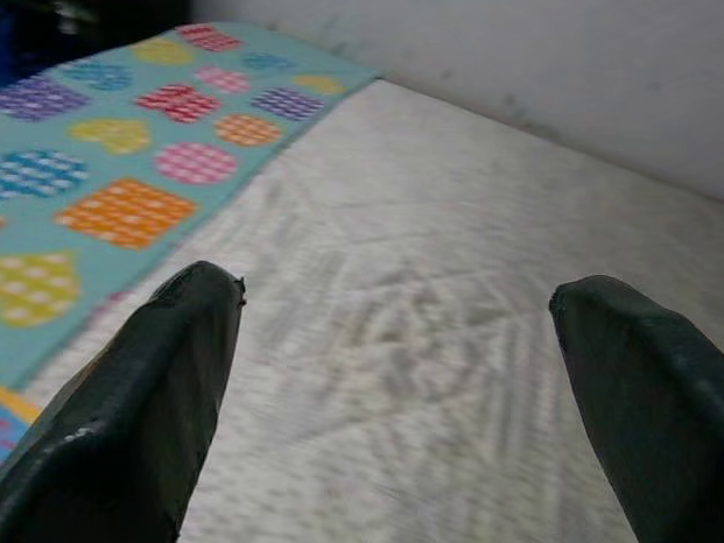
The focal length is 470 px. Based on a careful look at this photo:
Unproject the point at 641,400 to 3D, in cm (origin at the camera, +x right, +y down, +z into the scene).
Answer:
(4.2, 2.0, 7.3)

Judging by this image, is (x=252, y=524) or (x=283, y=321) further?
(x=283, y=321)

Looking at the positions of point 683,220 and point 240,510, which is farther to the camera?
point 683,220

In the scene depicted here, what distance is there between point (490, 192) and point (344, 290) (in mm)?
455

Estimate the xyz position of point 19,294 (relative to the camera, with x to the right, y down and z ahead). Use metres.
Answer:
(-0.371, 0.025, 0.515)

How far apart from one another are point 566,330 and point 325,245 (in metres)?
0.613

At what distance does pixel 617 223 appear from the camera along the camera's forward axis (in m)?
0.983

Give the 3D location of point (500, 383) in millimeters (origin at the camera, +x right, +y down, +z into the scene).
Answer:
(167, 136, 578)

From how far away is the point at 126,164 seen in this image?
739 mm

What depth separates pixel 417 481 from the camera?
1.502ft

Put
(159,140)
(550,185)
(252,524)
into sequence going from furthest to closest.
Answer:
1. (550,185)
2. (159,140)
3. (252,524)

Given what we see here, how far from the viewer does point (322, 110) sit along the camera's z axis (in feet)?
3.456

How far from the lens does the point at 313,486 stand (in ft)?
1.417

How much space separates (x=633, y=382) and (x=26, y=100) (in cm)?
100.8

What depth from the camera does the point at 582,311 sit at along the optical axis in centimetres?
9.1

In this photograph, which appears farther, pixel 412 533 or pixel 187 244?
pixel 187 244

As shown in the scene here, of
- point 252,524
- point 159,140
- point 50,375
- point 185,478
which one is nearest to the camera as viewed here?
point 185,478

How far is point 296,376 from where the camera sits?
51.6 centimetres

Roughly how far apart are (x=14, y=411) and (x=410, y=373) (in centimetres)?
38.5

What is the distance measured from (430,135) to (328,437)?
2.648ft

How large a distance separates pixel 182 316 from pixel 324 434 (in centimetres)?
42.9

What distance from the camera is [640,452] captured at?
74 millimetres

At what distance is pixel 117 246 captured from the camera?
60.3cm
